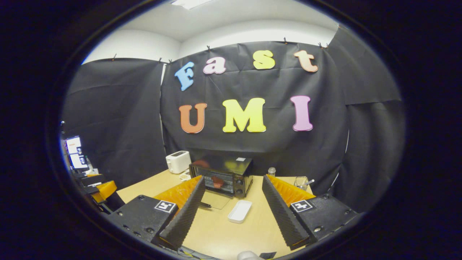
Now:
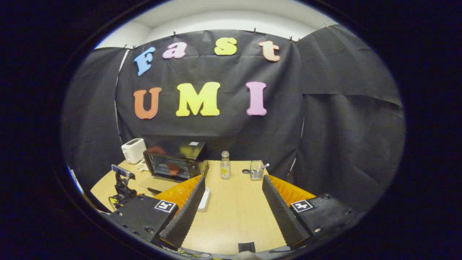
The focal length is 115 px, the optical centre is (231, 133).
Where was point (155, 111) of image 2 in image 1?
[202, 126]
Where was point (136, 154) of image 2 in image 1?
[180, 165]
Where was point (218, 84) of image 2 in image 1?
[262, 100]
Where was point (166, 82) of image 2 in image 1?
[211, 98]
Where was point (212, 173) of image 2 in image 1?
[256, 187]
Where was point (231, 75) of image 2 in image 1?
[274, 90]
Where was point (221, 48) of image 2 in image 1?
[260, 62]
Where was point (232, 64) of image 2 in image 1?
[274, 79]
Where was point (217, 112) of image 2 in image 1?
[263, 129]
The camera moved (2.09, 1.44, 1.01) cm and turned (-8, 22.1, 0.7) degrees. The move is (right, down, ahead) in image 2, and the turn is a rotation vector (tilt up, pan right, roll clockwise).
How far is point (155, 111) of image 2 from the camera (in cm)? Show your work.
Same point in image 1: (202, 126)
Lens distortion: too large to triangulate
Depth by eye ≈ 82.4 cm
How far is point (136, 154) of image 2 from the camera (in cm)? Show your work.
Same point in image 1: (180, 165)
Lens distortion: too large to triangulate
Depth by eye ≈ 67.3 cm
